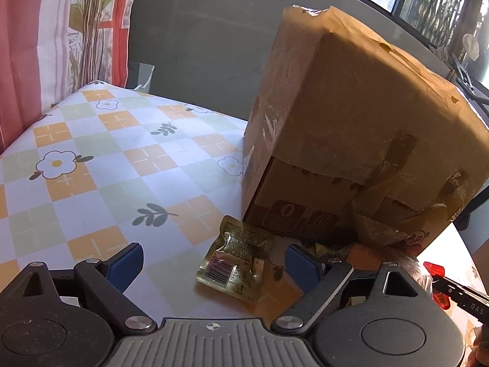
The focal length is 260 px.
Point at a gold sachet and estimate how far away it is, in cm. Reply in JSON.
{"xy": [231, 267], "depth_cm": 23.4}
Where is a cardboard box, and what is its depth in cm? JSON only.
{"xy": [360, 145], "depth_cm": 19.3}
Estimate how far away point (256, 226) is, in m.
0.28
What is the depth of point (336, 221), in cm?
25.4
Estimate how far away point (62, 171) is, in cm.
27.2
